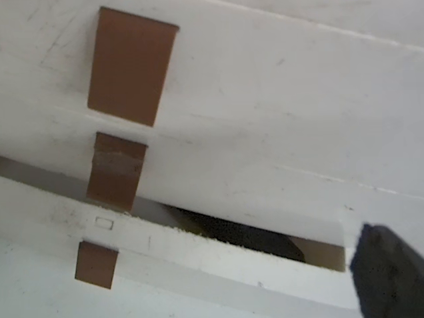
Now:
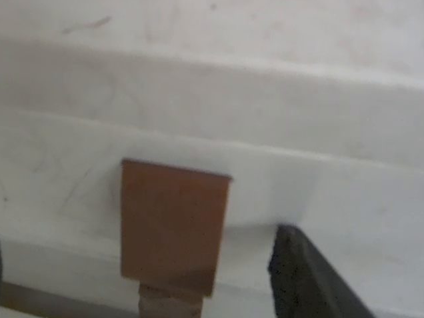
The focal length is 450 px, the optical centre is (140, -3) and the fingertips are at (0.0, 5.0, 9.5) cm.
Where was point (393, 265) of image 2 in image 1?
[287, 119]
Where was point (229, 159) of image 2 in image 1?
[177, 8]
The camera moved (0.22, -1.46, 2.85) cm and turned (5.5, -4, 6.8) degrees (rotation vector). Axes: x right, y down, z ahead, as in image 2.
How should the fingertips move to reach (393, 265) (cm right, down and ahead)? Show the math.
In image 1: (287, 119)
Lens distortion: small
Corrected for the turn = (287, 119) rotated by (-5.5, 4, -6.8) degrees = (345, 149)
Shift in y = 149 - 265 = -116 px
Pixels from centre = 149 - (-3) = 152 px
Depth = (focal length · move down - pixels from centre · move ahead) / shift = (450 · (-1.46) - 152 · 2.85) / (-116) = (-657 - 433.2) / (-116) = -1090.2 / (-116) = 9.4 cm
Right of the camera ≈ 5.3 cm
Down from the camera ≈ 5.2 cm
Offset = (right, down, depth) - fingertips = (5.3, 5.2, 9.4) - (0.0, 5.0, 9.5) = (5.3, 0.2, -0.1) cm
Is that point where the fingertips would close? no
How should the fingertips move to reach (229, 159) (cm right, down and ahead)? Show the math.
In image 1: (177, 8)
Lens distortion: small, but non-square pixels can throw off triangulation
Depth ≈ 7.6 cm
Right of the camera = (x - centre x) · depth / focal length = (229 - 140) · 7.6 / 450 = 1.5 cm
Down from the camera = (y - centre y) · depth / focal length = (159 - (-3)) · 7.6 / 450 = 2.7 cm
Offset = (right, down, depth) - fingertips = (1.5, 2.7, 7.6) - (0.0, 5.0, 9.5) = (1.5, -2.3, -1.9) cm
Is that point where the fingertips would close? no
